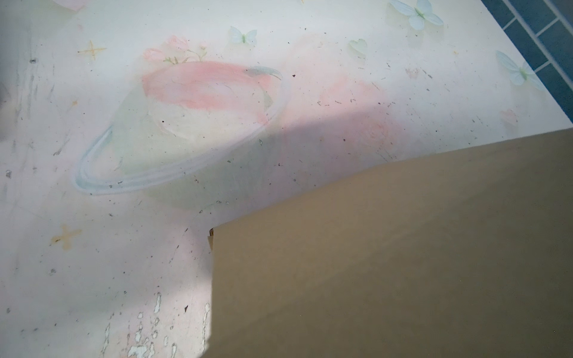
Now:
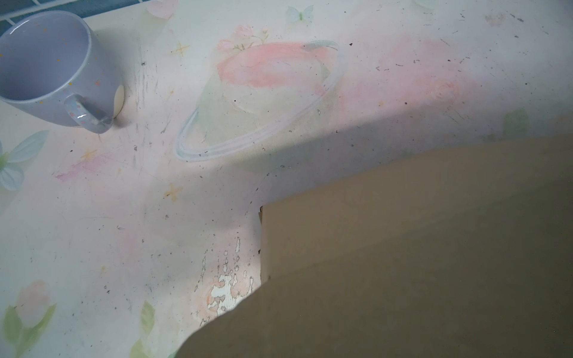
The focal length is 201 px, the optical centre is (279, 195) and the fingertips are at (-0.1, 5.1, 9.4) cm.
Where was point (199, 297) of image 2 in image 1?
out of view
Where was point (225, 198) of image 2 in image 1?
[143, 243]
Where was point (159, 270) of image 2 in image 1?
[33, 352]
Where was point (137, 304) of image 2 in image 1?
out of view
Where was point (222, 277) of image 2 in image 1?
[133, 349]
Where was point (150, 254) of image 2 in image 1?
[19, 329]
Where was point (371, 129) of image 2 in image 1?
[312, 163]
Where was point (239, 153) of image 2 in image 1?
[165, 185]
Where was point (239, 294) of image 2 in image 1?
out of view
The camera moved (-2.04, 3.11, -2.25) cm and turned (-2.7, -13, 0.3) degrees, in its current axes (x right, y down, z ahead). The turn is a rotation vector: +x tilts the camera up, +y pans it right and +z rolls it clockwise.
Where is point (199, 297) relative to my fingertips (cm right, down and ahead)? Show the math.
Match in image 1: out of view, so can't triangulate
Estimated depth ≈ 22.7 cm
Right of the camera ≈ -8.9 cm
Down from the camera ≈ 10.7 cm
Offset = (right, down, depth) − fingertips = (-8.9, 10.7, 22.7) − (-0.1, 5.1, 9.4) = (-8.8, 5.6, 13.3) cm
Is that point where the fingertips would close? no
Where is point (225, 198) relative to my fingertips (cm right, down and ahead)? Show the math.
Match in image 1: (143, 243)
Lens distortion: small, but non-square pixels can throw off triangulation
Estimated depth ≈ 25.4 cm
Right of the camera = (x − centre x) × depth ÷ focal length = (225 − 279) × 25.4 ÷ 201 = -6.8 cm
Down from the camera = (y − centre y) × depth ÷ focal length = (198 − 195) × 25.4 ÷ 201 = 0.4 cm
Offset = (right, down, depth) − fingertips = (-6.8, 0.4, 25.4) − (-0.1, 5.1, 9.4) = (-6.7, -4.7, 16.0) cm
Is that point where the fingertips would close? no
